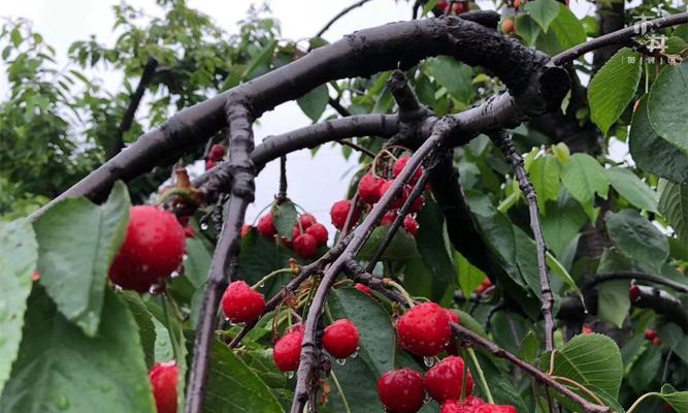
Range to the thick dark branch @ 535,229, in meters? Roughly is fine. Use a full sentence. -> The distance between the lens and the thick dark branch @ 535,229 is 0.51 m.
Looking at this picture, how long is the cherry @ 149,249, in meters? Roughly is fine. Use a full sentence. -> Lengthwise, the cherry @ 149,249 comes in at around 0.02 m.
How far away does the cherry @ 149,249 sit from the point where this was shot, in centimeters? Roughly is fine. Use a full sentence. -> From where the picture was taken, the cherry @ 149,249 is about 28 cm away.
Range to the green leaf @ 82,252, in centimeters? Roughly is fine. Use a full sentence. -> The green leaf @ 82,252 is at a depth of 26 cm.
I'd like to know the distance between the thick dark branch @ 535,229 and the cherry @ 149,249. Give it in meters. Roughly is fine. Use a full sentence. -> The cherry @ 149,249 lies at a distance from the thick dark branch @ 535,229 of about 0.27 m.
